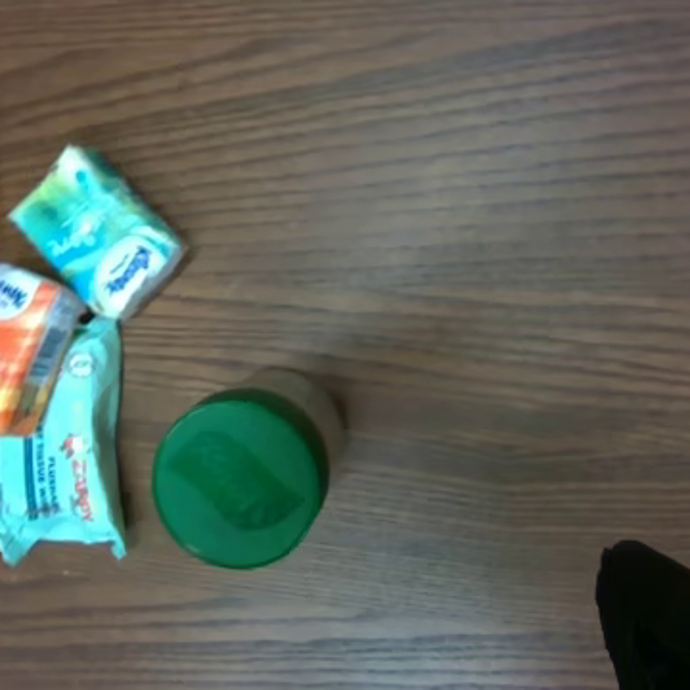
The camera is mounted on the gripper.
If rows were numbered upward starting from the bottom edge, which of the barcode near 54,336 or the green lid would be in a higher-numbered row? the barcode
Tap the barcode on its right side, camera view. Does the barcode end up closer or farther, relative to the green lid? farther
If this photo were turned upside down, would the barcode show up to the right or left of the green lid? right
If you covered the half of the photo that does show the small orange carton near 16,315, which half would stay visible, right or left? right
